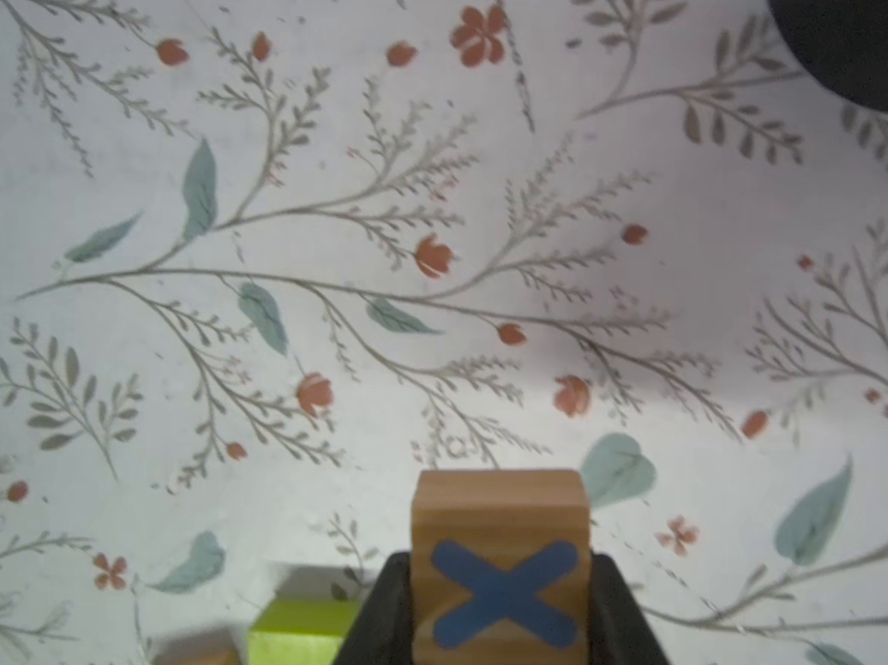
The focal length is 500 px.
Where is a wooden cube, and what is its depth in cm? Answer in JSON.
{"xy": [499, 526], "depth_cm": 8.3}
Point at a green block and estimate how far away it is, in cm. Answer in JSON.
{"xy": [299, 632], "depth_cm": 14.4}
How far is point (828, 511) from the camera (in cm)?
14.5
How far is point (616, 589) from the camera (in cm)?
8.2
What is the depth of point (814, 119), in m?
0.139
